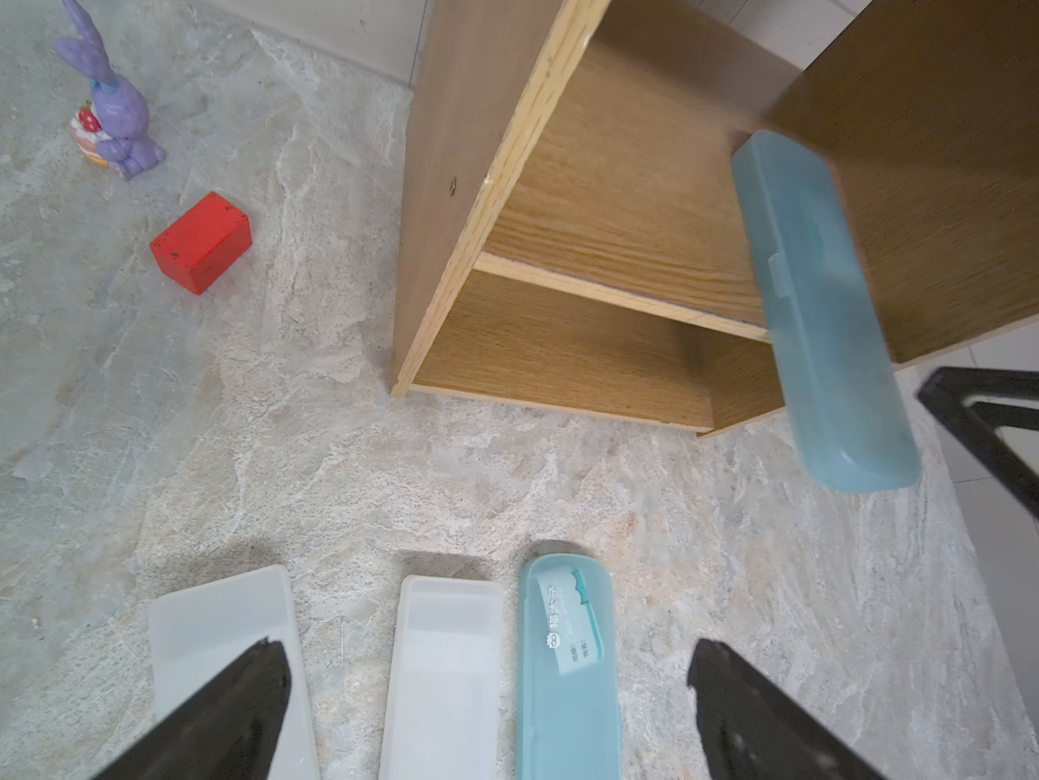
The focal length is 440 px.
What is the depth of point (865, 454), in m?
0.222
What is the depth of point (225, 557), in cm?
26.3
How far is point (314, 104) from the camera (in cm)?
38.4
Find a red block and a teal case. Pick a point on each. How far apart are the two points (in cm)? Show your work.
Red block: at (203, 242), depth ≈ 28.5 cm
Teal case: at (567, 664), depth ≈ 30.4 cm
Gap in the image plane ≈ 36.2 cm
Depth gap = 30.4 - 28.5 = 1.9 cm
Straight-line distance = √(gap in the image plane² + depth gap²) = √(36.2² + 1.9²) = 36.2 cm
